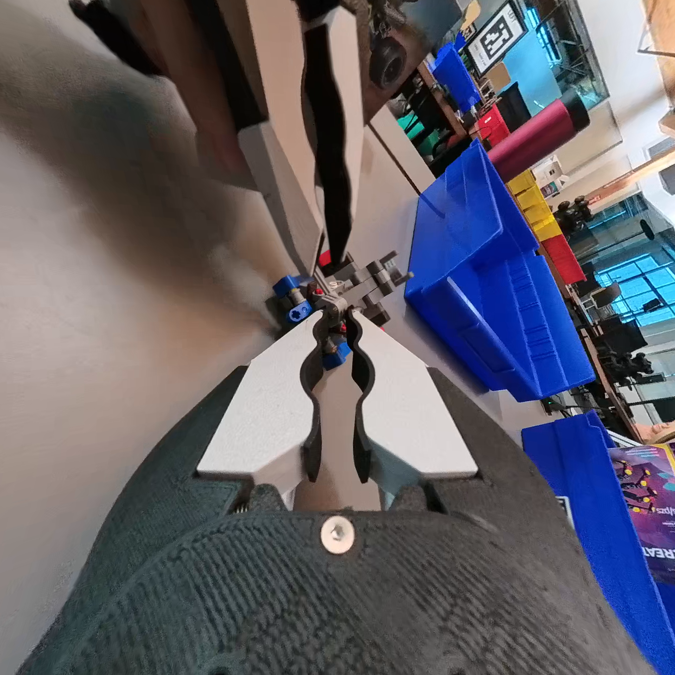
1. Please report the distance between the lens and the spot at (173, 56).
93 mm.
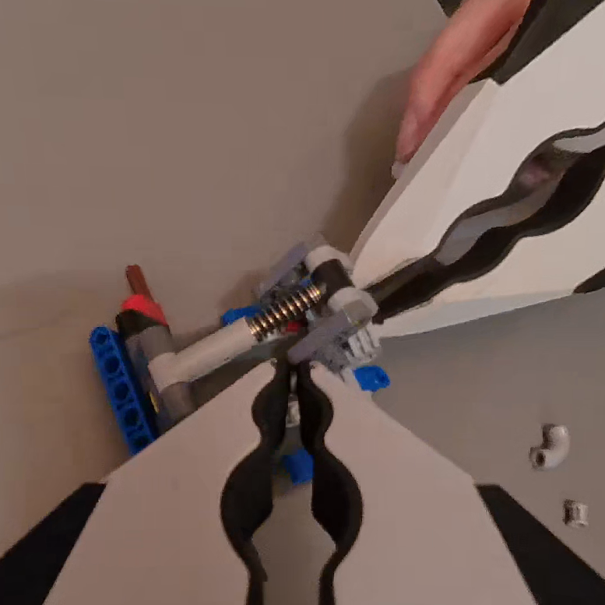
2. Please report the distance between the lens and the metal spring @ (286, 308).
150 mm.
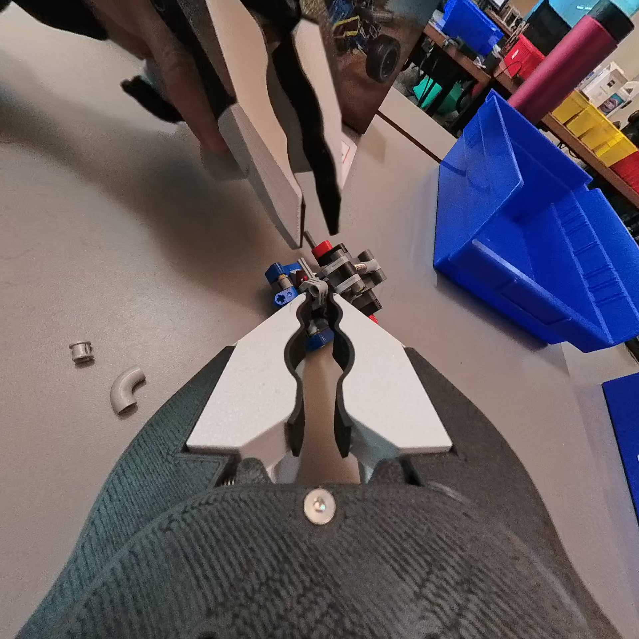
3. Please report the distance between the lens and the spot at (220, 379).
81 mm.
